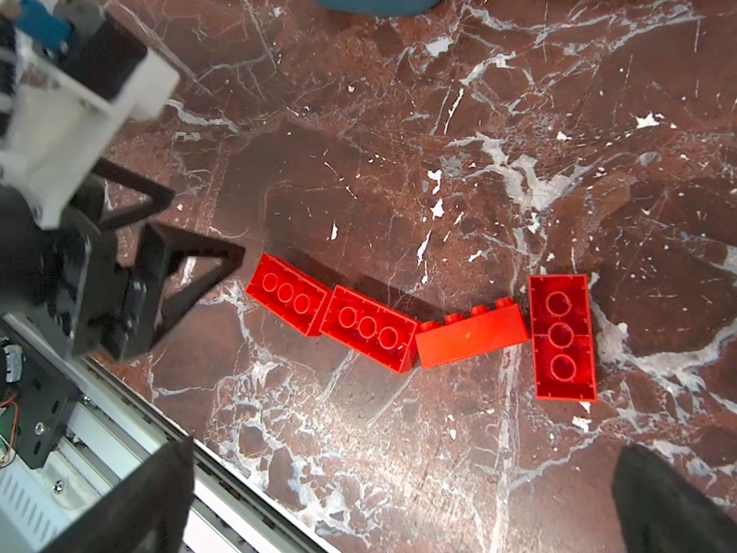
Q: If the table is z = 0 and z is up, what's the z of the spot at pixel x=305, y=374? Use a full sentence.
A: Relative to the table, the height of the spot at pixel x=305, y=374 is 0.0 centimetres.
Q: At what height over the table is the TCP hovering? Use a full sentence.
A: To bring its tips level with the table, the hand must descend 18.8 centimetres.
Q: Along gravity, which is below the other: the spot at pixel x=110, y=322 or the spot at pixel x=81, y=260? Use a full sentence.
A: The one that's lower is the spot at pixel x=110, y=322.
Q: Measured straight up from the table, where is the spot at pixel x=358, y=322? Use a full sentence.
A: The spot at pixel x=358, y=322 is 2.0 centimetres above the table.
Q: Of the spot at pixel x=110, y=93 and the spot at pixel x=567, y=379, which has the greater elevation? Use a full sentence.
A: The one that's higher is the spot at pixel x=110, y=93.
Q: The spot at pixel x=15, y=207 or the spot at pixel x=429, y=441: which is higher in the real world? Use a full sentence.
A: Of the spot at pixel x=15, y=207 and the spot at pixel x=429, y=441, the spot at pixel x=15, y=207 is higher.
